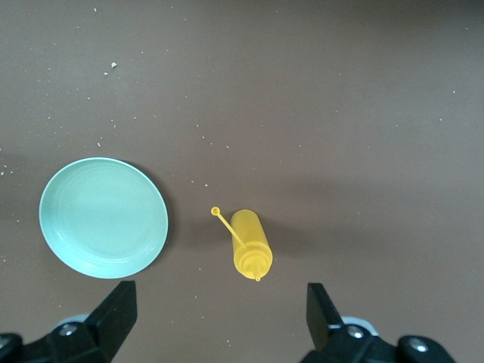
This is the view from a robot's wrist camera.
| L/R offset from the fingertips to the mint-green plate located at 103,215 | left by 8.5 inches |
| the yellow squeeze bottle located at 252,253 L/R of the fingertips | right |
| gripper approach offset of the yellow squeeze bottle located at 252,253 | 6.9 inches |
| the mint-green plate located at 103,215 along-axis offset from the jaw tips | 12.2 inches |
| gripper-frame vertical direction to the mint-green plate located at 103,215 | down |
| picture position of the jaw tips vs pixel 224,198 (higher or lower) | lower |
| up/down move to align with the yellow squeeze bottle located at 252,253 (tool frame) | down by 1.7 inches |
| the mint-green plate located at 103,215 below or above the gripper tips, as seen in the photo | above |
